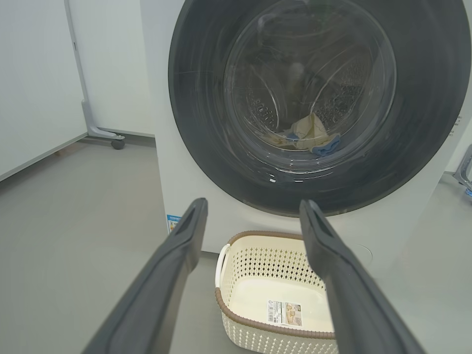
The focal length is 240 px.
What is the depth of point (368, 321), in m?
0.055
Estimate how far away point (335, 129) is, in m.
0.495
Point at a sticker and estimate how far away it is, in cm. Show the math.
Location: (284, 311)
Opposite edges: (267, 311), (301, 314)
Size in pixels = sqrt((301 - 267)^2 + (314 - 311)^2) = 34 px
Real size: about 7.6 cm
Distance = focal length * real size / size in pixels = 240 * 7.6 / 34 = 53.6 cm
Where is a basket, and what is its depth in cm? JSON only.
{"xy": [269, 284], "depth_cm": 60.4}
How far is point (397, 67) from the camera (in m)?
0.385
